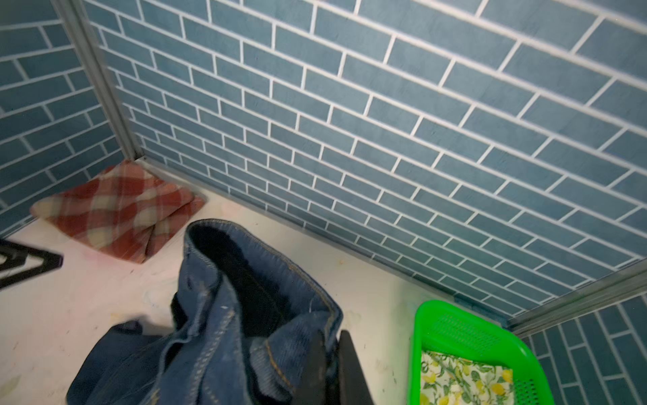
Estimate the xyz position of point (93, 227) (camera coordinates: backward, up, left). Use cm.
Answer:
(-46.9, -3.4, 48.5)

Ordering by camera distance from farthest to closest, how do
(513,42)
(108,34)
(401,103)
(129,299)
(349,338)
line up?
(108,34), (129,299), (401,103), (513,42), (349,338)

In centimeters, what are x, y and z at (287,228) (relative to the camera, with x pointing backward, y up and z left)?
(-64.2, -5.0, 11.4)

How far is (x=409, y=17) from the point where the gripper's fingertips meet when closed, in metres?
0.40

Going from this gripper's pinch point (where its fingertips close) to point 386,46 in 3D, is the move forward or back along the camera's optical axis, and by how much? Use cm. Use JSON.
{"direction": "forward", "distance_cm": 25.5}

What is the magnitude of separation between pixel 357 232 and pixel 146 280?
1.595 ft

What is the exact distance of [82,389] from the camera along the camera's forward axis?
33.2cm

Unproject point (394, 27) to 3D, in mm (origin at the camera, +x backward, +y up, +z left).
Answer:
(-332, 249, -96)

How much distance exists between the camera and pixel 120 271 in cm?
47.0

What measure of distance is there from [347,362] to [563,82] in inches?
17.65

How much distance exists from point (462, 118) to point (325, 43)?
25.2cm

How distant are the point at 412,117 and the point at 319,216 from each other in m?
0.33

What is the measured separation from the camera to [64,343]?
38.1 centimetres

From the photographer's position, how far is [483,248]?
518 millimetres

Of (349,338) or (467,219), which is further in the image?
(467,219)

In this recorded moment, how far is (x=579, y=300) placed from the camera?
495mm

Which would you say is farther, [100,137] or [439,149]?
[100,137]

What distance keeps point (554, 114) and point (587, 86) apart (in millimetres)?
40

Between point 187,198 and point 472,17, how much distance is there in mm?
638

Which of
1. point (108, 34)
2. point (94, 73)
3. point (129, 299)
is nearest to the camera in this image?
point (129, 299)

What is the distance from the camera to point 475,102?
35.6cm

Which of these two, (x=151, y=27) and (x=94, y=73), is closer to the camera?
(x=151, y=27)

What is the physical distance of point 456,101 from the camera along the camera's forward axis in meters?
0.36

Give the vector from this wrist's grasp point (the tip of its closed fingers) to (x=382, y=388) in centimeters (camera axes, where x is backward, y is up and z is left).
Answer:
(-36.1, -28.3, -10.9)

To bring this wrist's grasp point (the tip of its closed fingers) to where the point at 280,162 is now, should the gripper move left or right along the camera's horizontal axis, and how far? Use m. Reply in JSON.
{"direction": "left", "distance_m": 0.114}

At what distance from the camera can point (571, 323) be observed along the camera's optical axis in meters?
0.52

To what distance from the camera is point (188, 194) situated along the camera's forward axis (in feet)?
1.87
